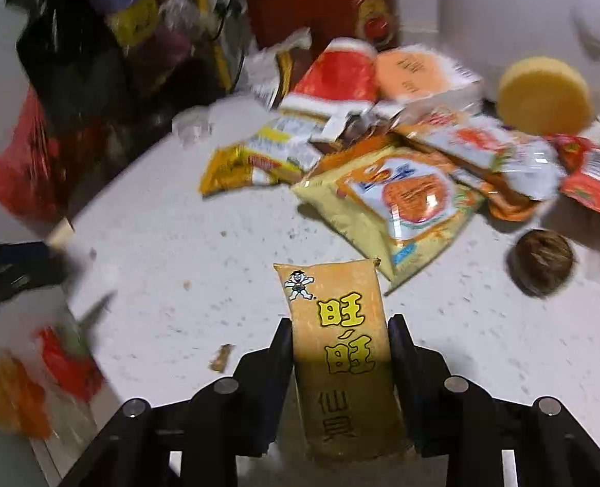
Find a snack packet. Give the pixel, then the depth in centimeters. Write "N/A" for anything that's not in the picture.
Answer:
x=340, y=356, 10 cm
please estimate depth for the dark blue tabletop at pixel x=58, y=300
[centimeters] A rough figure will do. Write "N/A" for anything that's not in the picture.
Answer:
N/A
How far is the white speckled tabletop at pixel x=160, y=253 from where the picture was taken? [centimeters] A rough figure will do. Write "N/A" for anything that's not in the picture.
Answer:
The white speckled tabletop at pixel x=160, y=253 sits about 23 cm away.
